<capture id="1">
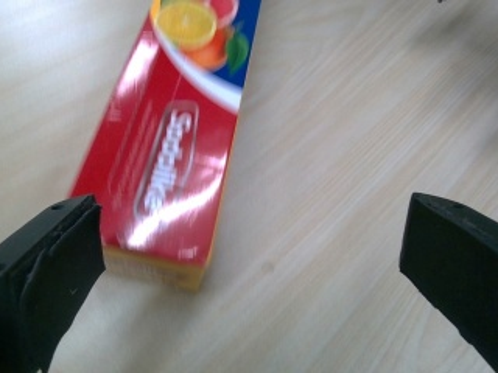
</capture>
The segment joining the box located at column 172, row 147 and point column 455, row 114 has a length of 8.1 inches.
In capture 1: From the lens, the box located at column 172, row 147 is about 5.8 inches away.
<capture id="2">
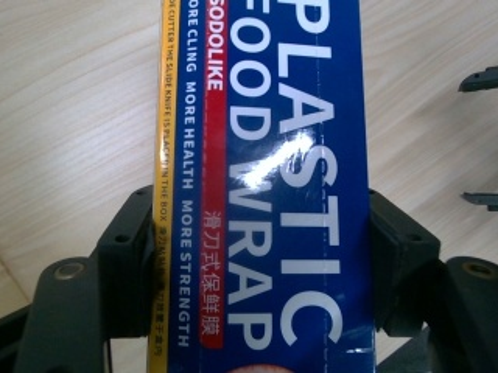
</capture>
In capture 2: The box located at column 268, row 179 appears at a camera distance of 3.4 inches.
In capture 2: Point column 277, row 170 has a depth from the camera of 3.4 inches.
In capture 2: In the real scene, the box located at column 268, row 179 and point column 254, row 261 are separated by 0.8 inches, point to point.
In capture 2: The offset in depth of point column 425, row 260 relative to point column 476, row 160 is -11.2 inches.
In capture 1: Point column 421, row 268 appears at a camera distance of 3.6 inches.
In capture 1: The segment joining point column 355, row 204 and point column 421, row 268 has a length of 4.2 inches.
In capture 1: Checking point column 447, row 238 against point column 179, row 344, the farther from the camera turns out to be point column 179, row 344.
